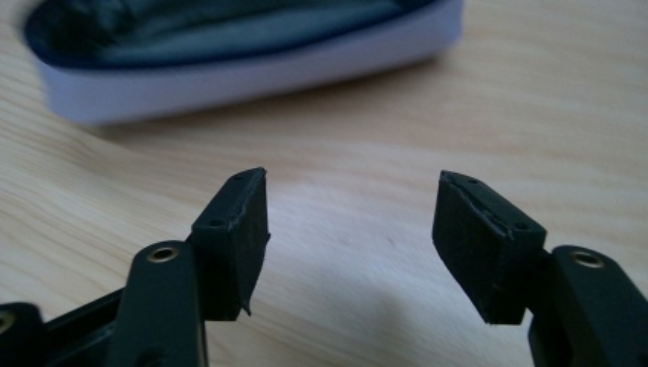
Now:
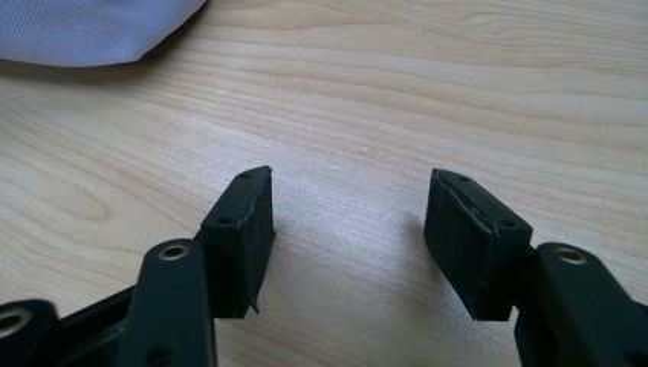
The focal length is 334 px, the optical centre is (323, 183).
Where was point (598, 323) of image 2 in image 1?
on the gripper
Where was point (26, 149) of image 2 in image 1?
[22, 232]
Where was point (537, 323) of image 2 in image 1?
on the gripper
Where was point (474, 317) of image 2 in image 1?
on the gripper
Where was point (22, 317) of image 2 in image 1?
on the gripper
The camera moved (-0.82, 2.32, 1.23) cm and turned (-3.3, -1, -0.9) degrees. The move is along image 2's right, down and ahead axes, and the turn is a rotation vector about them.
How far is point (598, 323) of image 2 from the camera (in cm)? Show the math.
In image 1: it moves with the camera, so can't triangulate
Depth by eye ≈ 5.0 cm
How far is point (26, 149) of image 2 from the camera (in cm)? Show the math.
In image 1: (22, 232)
Lens distortion: small
Corrected for the turn = (22, 232) rotated by (3.3, 1, 0.9) degrees = (34, 207)
Disparity in y = 207 - 149 = 58 px
Pixels from centre = 207 - 183 = 24 px
Depth = (focal length · move down - pixels from centre · move ahead) / disparity = (334 · 2.32 - 24 · 1.23) / 58 = (774.88 - 29.52) / 58 = 745.36 / 58 = 12.9 cm
